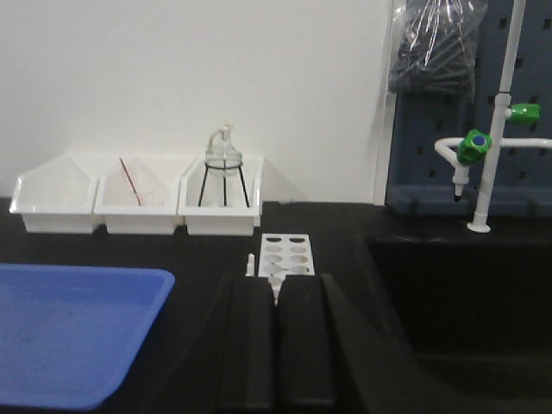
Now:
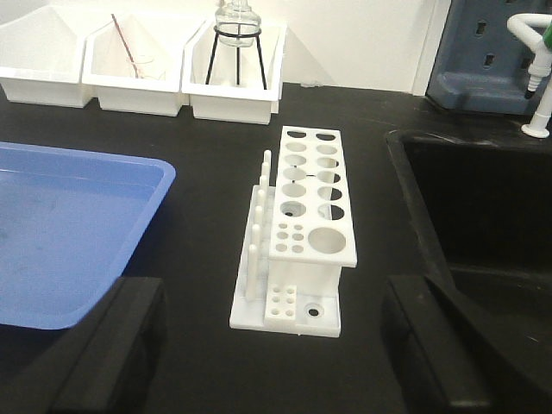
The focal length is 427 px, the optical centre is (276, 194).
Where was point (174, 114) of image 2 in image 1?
[171, 233]
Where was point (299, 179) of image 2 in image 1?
[276, 273]
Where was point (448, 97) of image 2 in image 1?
[401, 205]
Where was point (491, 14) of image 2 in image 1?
[425, 139]
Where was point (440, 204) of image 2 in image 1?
[410, 298]
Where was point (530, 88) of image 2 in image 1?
[456, 193]
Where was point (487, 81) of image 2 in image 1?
[433, 190]
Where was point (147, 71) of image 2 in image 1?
[148, 199]
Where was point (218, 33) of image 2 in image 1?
[208, 167]
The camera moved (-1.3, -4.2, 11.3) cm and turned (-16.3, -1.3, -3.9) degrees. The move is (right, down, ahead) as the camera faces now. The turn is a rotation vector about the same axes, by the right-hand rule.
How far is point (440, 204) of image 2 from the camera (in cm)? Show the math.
Same point in image 1: (410, 298)
Lens distortion: small
With the camera's turn undone = (410, 298) rotated by (16.3, 1.3, 3.9) degrees = (413, 184)
Disparity in x = 413 - 440 = -27 px
Pixels from centre = 413 - 276 = 137 px
Depth = (focal length * move right - pixels from centre * move ahead) / disparity = (427 * (-1.3) - 137 * 11.3) / (-27) = (-555.1 - 1548.1) / (-27) = -2103.2 / (-27) = 77.9 cm
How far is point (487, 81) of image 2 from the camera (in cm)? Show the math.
Same point in image 1: (433, 190)
Lens distortion: small
With the camera's turn undone = (433, 190) rotated by (16.3, 1.3, 3.9) degrees = (455, 76)
Disparity in x = 455 - 487 = -32 px
Pixels from centre = 455 - 276 = 179 px
Depth = (focal length * move right - pixels from centre * move ahead) / disparity = (427 * (-1.3) - 179 * 11.3) / (-32) = (-555.1 - 2022.7) / (-32) = -2577.8 / (-32) = 80.6 cm
